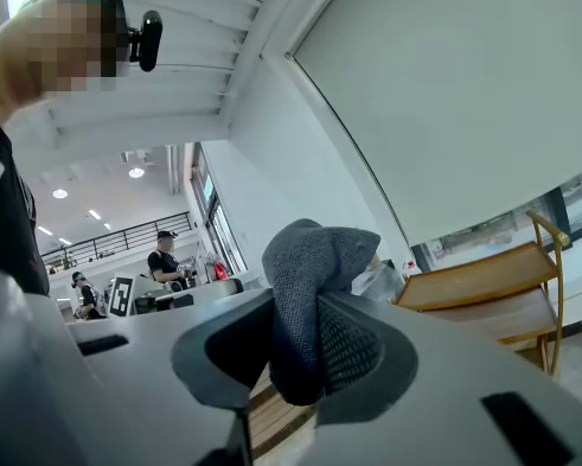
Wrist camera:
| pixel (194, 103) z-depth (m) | 1.70 |
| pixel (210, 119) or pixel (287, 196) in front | pixel (287, 196) |
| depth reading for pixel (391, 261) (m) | 0.93 |
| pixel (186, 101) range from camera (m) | 1.62 |
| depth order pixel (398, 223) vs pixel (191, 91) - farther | pixel (191, 91) |
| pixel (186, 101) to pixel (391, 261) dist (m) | 2.60 |
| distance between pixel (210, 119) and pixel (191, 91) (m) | 0.46 |
